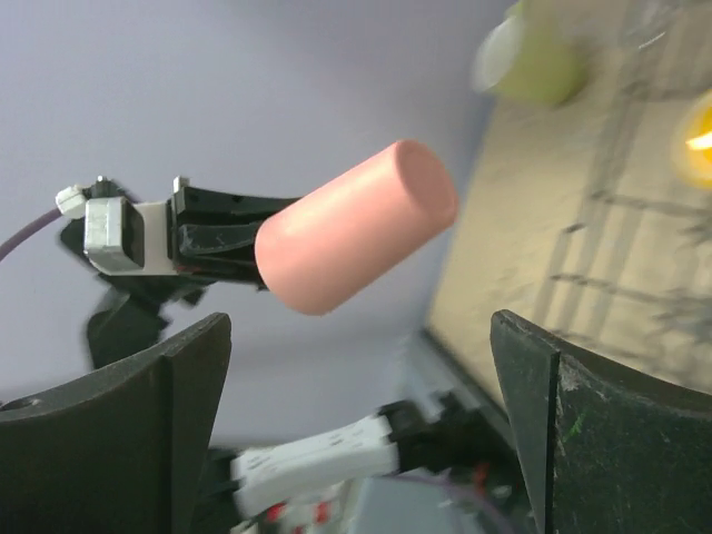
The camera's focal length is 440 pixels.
The point at column 307, row 18 has a depth from the camera of 64.7 cm.
The estimated depth of the point at column 681, row 79 from the camera is 42.7 cm.
For the point at column 207, row 376 versus the point at column 636, row 413, the deeper object is the point at column 207, row 376.
The scene depth at the point at column 391, row 240 is 26.8 cm.
Of the two, the point at column 328, row 21 and the point at column 296, row 352, the one nearest the camera is the point at column 328, row 21.
The direct distance between the point at column 296, row 352 and the point at column 681, row 79 works out to 69.0 cm.
